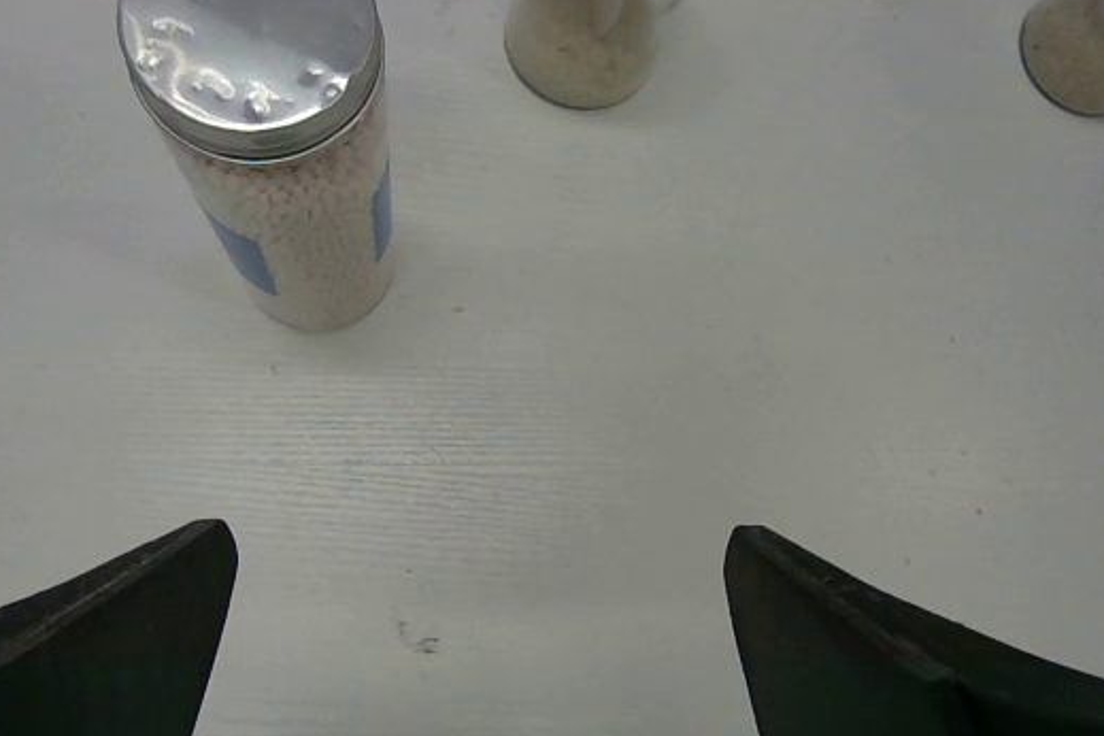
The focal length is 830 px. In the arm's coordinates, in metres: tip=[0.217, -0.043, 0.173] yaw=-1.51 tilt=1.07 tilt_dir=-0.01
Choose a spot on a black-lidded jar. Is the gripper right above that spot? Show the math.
Black-lidded jar: pixel (594, 18)
Spot straight below the gripper: (436, 571)
Offset right in the image ≈ 0.049 m
Offset up in the image ≈ 0.192 m
Image right, in the arm's axes = (cos(yaw), sin(yaw)) = (cos(-1.51), sin(-1.51)) = (0.061, -0.998)
Image up, in the arm's axes = (-sin(yaw), cos(yaw)) = (0.998, 0.061)
Move = offset right * image right + offset up * image up = 0.049 * (0.061, -0.998) + 0.192 * (0.998, 0.061) = (0.195, -0.037) m
New position = tip + move = (0.217, -0.043) + (0.195, -0.037) = (0.412, -0.080) m
Length of the move = sqrt(0.195^2 + (-0.037)^2) = 0.198 m
Lined up (within 0.02 m)? 0.198 >= 0.02, so no
